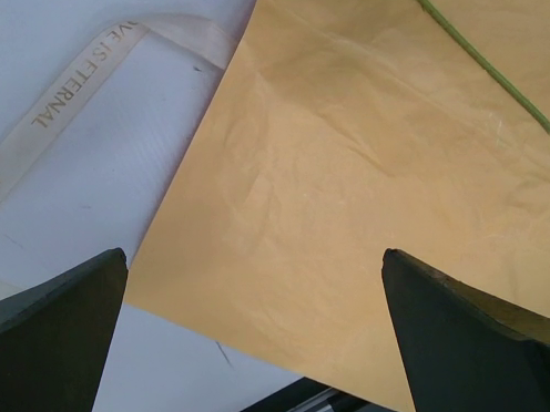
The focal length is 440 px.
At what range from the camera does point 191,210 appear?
322mm

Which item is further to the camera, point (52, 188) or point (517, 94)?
point (517, 94)

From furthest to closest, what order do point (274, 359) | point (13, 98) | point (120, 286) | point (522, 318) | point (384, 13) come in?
point (274, 359)
point (384, 13)
point (13, 98)
point (120, 286)
point (522, 318)

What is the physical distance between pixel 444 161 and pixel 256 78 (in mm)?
170

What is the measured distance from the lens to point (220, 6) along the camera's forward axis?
0.305 m

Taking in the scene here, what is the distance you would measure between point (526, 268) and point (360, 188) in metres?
0.184

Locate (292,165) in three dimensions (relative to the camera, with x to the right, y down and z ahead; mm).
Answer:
(13, -30, 331)

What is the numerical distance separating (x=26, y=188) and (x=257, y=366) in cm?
22.6

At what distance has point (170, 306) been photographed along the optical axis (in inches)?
13.13

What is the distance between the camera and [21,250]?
304 millimetres

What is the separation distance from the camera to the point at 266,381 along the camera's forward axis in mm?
365

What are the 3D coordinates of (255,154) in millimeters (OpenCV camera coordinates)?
(-15, -38, 323)

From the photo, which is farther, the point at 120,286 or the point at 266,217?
the point at 266,217

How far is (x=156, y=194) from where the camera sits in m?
0.317

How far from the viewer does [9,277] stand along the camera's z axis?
305 millimetres

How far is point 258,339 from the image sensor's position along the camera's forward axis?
1.164ft

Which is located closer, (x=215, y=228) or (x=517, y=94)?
(x=215, y=228)

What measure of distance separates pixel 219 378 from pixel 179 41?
264mm

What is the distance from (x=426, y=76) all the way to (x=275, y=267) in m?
0.192

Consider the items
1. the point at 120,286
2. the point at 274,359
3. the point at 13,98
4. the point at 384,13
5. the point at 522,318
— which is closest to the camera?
the point at 522,318

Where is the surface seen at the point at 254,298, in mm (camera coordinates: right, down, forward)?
(-17, 74, 346)

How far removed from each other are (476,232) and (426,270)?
296 millimetres

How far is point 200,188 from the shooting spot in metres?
0.320
